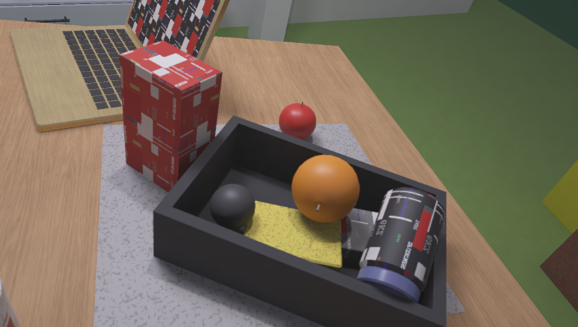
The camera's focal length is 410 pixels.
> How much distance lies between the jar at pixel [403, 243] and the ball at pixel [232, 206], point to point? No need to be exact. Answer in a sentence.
The distance of the jar at pixel [403, 243] from the ball at pixel [232, 206] is about 18 centimetres.
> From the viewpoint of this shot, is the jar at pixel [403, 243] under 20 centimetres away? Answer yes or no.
No
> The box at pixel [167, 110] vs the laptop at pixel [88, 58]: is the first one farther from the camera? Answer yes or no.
No
